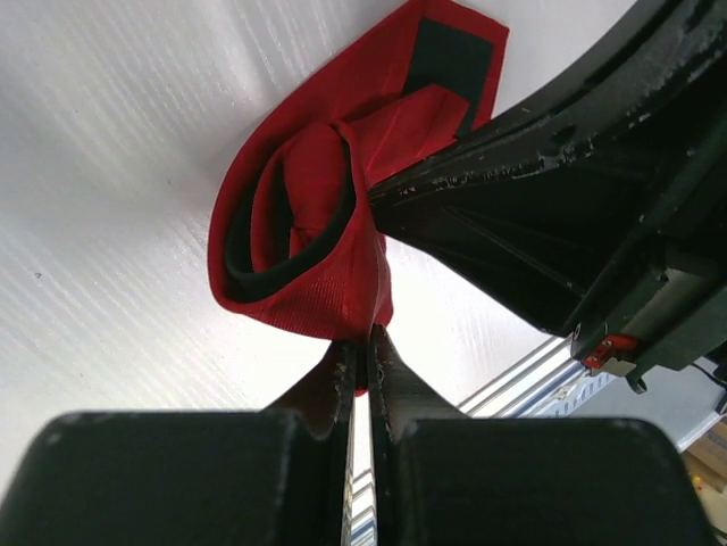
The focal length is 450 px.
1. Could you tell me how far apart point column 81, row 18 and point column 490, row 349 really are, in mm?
approx. 284 mm
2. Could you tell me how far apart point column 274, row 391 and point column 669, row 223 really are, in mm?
approx. 191 mm
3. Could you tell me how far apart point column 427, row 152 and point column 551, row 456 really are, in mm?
approx. 174 mm
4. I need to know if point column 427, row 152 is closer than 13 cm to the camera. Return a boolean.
false
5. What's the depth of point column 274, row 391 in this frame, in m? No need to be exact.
approx. 0.23 m
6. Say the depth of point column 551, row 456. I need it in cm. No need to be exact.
approx. 3 cm
